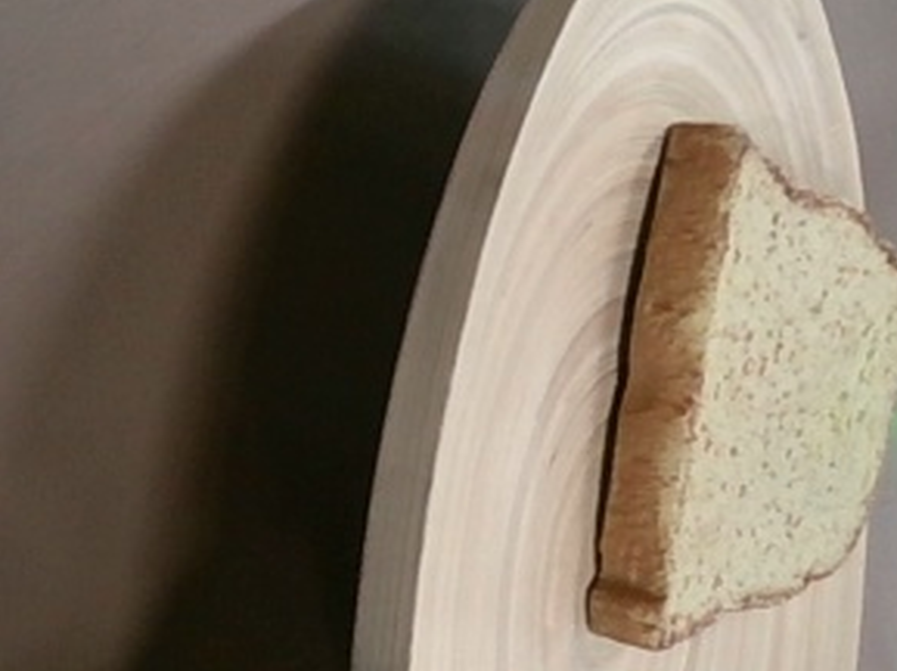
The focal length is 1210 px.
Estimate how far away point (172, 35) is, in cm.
17.2
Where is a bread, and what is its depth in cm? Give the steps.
Position in the image: (765, 361)
Endpoints: (722, 612), (792, 186)
Apparent size = √((792 − 722)² + (612 − 186)²) = 432 px
Physical size ≈ 10.3 cm
Depth = focal length × physical size ÷ apparent size = 1210 × 10.3 ÷ 432 = 28.8 cm
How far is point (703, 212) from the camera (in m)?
0.262
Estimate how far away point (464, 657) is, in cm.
20.7
